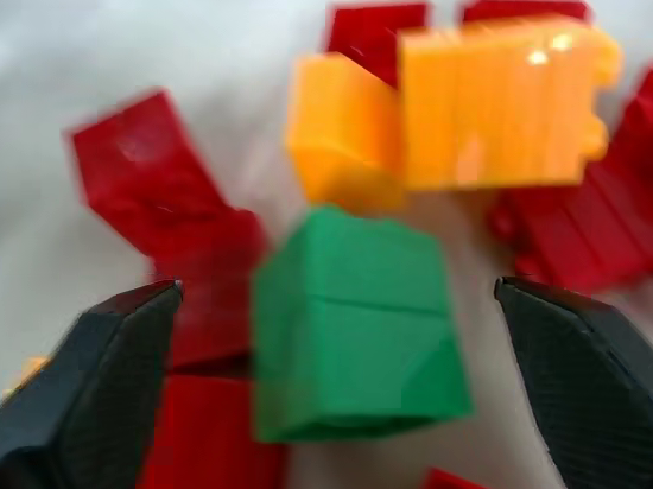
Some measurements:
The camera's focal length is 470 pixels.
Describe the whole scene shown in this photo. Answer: Two dark gripper fingers reach in from the lower left and lower right, on either side of a green block. Several red pieces and some orange pieces lie around it on a pale surface. The picture is somewhat blurry.
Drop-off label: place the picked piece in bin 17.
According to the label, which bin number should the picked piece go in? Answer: The picked piece should go in bin 17.
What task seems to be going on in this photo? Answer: The gripper seems to be about to pick up a block from among a group of coloured pieces.
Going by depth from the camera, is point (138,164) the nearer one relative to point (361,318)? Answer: No.
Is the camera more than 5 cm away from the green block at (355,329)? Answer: Yes.
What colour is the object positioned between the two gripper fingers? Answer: The object between the gripper fingers is green.
